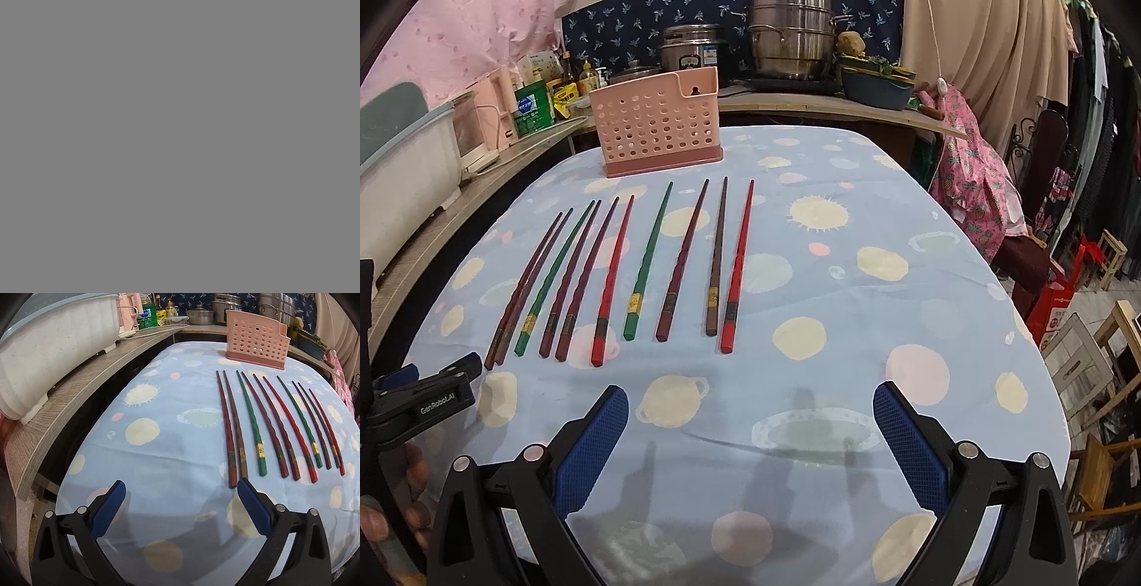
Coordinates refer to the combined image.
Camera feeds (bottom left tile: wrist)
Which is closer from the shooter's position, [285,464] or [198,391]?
[285,464]

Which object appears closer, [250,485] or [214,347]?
[250,485]

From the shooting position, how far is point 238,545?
0.284ft

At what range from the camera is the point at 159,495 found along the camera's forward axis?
0.124 m

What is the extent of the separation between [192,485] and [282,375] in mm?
358

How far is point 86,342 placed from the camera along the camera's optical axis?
18.9cm

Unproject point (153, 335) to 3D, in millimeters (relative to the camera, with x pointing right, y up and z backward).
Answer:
(-89, 332, -348)

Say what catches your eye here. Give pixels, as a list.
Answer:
- white plastic tub (56,353)

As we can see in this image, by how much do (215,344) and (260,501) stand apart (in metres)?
0.528

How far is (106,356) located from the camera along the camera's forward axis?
25.3 centimetres

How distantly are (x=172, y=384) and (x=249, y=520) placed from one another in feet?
0.780

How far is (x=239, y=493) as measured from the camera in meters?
0.108

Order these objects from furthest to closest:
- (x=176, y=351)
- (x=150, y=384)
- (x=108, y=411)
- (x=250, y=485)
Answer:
(x=176, y=351), (x=150, y=384), (x=108, y=411), (x=250, y=485)

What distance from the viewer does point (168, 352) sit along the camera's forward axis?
368 mm

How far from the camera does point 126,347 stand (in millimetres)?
272

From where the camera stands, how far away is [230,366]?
0.283 metres

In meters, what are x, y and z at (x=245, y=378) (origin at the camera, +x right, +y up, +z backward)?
(0.132, 0.124, -0.242)

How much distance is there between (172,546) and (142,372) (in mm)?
334
